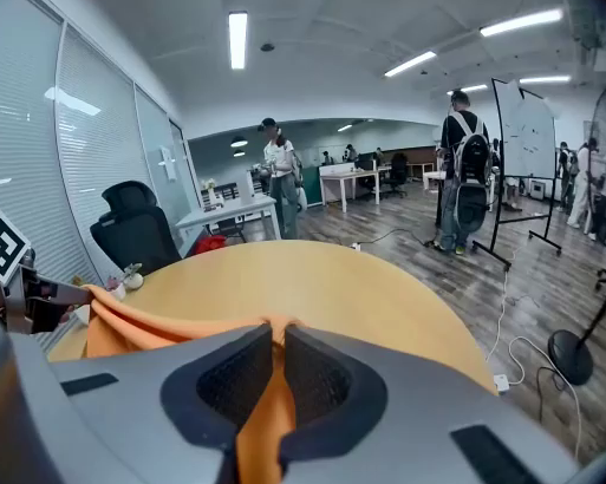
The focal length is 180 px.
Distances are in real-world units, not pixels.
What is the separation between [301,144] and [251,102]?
1820 millimetres

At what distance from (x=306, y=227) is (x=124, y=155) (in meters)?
2.634

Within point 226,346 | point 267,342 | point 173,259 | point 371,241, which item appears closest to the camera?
point 226,346

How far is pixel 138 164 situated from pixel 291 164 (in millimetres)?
1565

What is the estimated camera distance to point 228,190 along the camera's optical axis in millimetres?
3684

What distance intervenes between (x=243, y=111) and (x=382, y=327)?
421.7 cm

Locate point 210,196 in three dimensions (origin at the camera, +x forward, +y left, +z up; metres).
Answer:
(2.027, 1.157, 0.579)

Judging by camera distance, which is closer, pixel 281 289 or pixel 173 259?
pixel 281 289

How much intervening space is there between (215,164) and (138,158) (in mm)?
3168

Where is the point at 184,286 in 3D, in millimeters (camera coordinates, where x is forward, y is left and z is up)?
(462, 355, -137)

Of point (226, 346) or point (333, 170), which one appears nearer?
point (226, 346)

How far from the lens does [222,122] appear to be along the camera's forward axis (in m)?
3.019

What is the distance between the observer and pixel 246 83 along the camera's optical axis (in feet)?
9.123

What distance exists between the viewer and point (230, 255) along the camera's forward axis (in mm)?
630

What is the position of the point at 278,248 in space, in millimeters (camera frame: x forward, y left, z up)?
(626, 88, -24)

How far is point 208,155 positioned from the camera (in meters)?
3.832

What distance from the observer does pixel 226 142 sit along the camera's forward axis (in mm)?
3885

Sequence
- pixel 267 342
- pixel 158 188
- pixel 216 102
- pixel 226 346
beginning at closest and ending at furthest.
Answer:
pixel 226 346
pixel 267 342
pixel 158 188
pixel 216 102

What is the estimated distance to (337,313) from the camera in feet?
1.029

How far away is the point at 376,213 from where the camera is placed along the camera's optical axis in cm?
321.7

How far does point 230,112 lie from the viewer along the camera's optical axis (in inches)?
117.61

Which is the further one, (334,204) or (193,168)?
(334,204)

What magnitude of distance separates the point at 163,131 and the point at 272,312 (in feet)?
9.561
